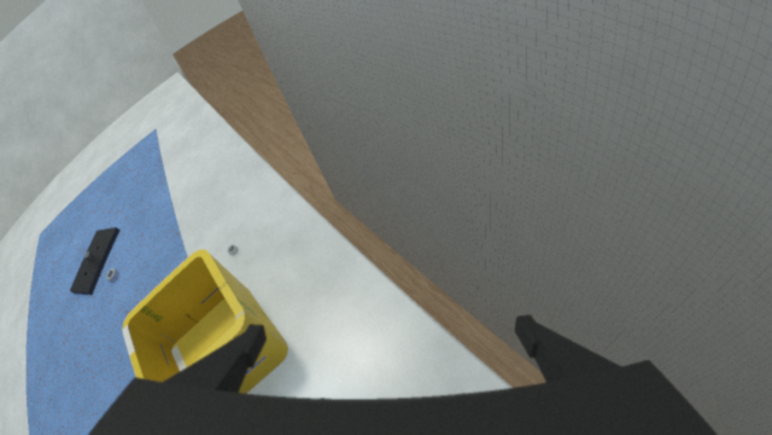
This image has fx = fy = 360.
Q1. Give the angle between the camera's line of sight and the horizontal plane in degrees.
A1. 50 degrees

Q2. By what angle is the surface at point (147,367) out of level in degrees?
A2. 90 degrees

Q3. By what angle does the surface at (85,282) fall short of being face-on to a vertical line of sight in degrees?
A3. 1 degree

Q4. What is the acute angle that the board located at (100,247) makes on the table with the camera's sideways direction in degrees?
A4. 87 degrees

